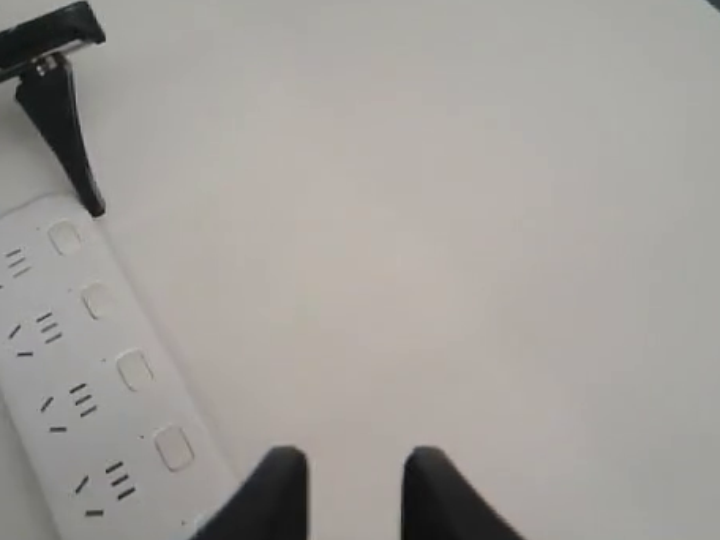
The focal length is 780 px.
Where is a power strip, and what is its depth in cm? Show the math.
Position in the image: (130, 468)
Endpoints: (16, 427), (166, 352)
Size in the image = sqrt((166 - 16)^2 + (427 - 352)^2) = 168 px
True size: about 7.0 cm
Depth = focal length * true size / size in the image = 780 * 7.0 / 168 = 32.5 cm
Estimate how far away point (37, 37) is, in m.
0.35
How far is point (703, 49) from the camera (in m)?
0.45
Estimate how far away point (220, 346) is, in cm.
38.0
